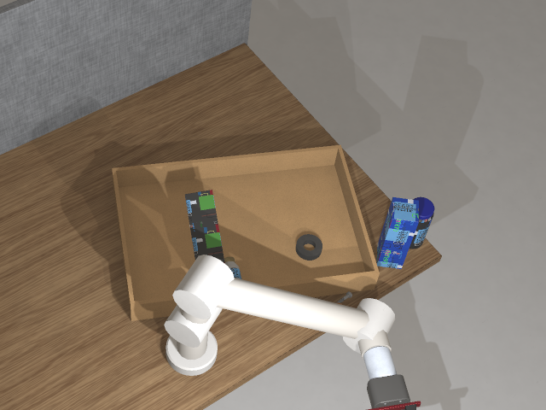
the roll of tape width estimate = 0.06 m
